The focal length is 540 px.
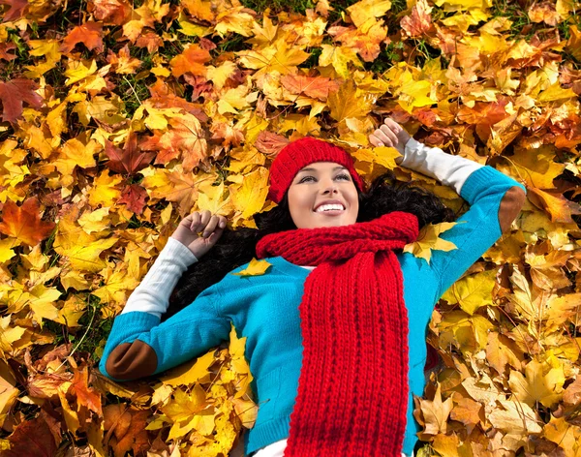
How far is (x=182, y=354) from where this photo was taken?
7.28ft

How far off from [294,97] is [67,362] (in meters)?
1.66

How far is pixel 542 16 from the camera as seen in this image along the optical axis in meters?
2.96

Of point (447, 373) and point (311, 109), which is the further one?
point (311, 109)

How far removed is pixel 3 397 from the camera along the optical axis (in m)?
2.19

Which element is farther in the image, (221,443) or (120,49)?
(120,49)

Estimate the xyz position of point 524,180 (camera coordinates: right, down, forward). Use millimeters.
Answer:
(1120, -230, 2594)

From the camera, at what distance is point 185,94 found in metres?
2.94

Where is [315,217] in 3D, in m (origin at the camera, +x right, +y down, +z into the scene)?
(0.10, -0.05, 2.19)

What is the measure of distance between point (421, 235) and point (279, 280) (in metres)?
0.63

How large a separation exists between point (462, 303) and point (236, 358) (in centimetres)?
101

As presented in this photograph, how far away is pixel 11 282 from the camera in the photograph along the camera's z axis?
2.50 meters

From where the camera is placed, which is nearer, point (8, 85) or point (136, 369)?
point (136, 369)

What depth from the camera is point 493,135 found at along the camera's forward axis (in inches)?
101

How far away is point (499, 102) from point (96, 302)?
2157 millimetres

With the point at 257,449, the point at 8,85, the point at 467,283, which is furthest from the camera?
the point at 8,85

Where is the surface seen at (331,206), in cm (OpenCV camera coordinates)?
(17, -9, 220)

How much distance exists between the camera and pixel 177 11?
3.07m

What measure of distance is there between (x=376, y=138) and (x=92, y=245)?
144 cm

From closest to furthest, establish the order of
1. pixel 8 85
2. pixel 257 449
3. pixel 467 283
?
pixel 257 449, pixel 467 283, pixel 8 85

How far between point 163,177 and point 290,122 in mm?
689

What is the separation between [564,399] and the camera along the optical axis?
2.16 m

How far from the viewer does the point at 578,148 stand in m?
2.66
